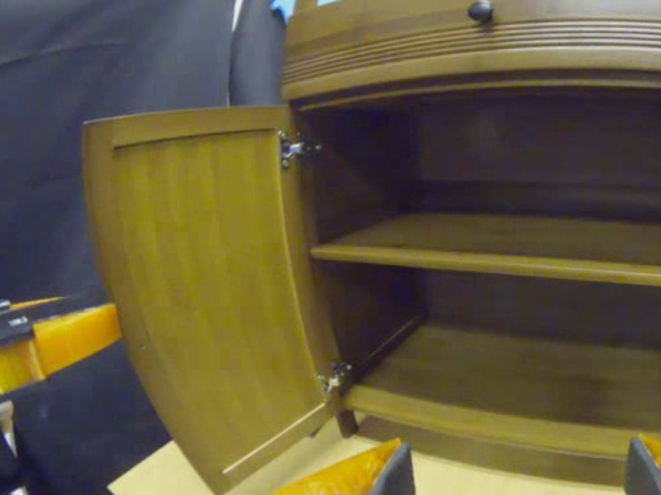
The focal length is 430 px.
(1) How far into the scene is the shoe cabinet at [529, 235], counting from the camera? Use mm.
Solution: 490 millimeters
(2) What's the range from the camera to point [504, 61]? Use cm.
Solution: 35.7 centimeters
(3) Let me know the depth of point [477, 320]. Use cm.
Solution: 76.5 centimeters
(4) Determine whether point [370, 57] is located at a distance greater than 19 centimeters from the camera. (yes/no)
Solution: yes
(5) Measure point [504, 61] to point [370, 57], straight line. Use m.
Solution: 0.162 meters
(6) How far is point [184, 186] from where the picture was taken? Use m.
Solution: 0.454 meters
